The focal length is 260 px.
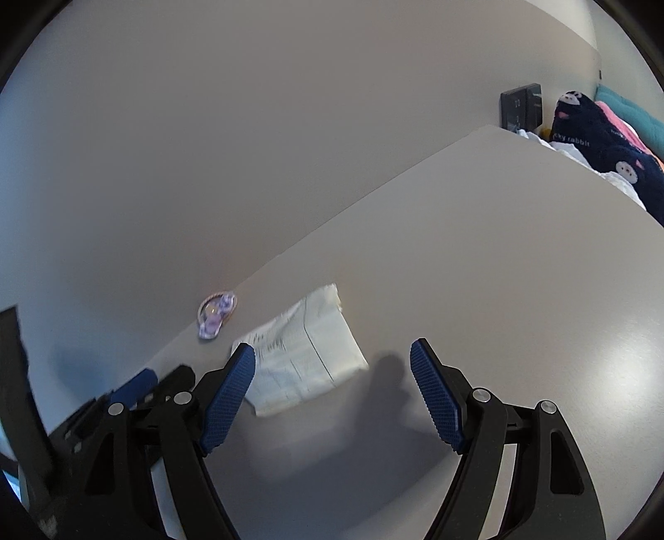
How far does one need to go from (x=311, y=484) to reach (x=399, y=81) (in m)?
0.28

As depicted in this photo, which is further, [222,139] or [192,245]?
[192,245]

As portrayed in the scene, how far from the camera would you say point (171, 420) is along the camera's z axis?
0.06m

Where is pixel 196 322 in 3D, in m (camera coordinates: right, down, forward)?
(-0.117, 0.037, 0.198)

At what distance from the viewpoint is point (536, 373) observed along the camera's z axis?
94 mm

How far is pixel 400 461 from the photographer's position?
96mm

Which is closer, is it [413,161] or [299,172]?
[299,172]

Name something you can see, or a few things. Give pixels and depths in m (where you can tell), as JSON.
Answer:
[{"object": "grey table", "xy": [498, 269], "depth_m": 0.135}, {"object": "dark plush toy", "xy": [602, 141]}]

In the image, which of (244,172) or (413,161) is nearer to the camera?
(244,172)

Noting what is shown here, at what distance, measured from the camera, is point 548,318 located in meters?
0.11

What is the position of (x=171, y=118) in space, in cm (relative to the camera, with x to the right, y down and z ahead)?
(-9.4, -9.5, 10.5)

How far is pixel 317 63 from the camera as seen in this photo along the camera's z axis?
125 mm

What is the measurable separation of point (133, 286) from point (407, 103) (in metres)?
0.27

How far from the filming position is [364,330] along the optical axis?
0.14 m

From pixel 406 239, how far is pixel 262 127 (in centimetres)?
12.5

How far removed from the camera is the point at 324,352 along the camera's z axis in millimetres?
121

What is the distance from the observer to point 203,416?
0.212 ft

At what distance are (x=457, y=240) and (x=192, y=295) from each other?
0.21 metres
